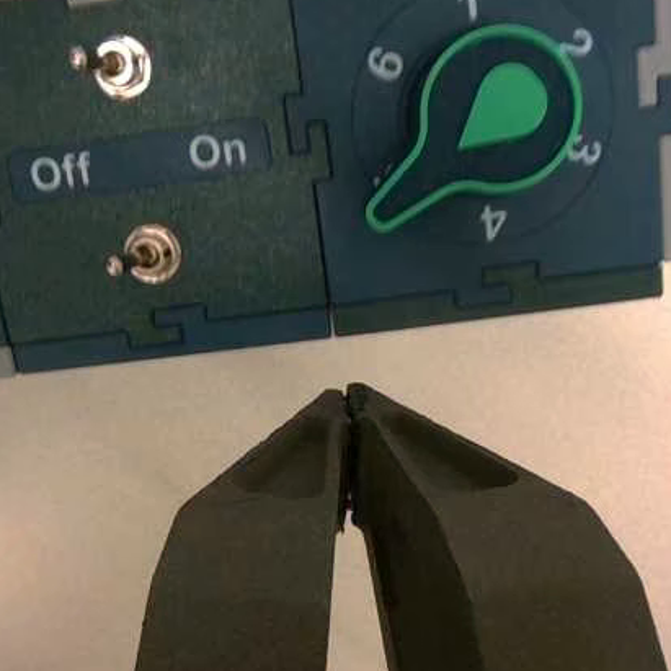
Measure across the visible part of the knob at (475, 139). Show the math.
True size ~ 3.9 cm
Edge pixels: (414, 109), (548, 176)
Size in pixels = sqrt((548 - 414)**2 + (176 - 109)**2) = 150 px
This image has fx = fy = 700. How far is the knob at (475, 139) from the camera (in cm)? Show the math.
Distance from the camera = focal length * true size / size in pixels = 700 * 3.9 / 150 = 18.2 cm
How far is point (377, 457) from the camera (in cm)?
11.0
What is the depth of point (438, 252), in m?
0.205
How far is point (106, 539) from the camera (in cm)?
32.3
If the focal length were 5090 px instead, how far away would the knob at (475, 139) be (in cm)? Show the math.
Distance from the camera = focal length * true size / size in pixels = 5090 * 3.9 / 150 = 132.3 cm
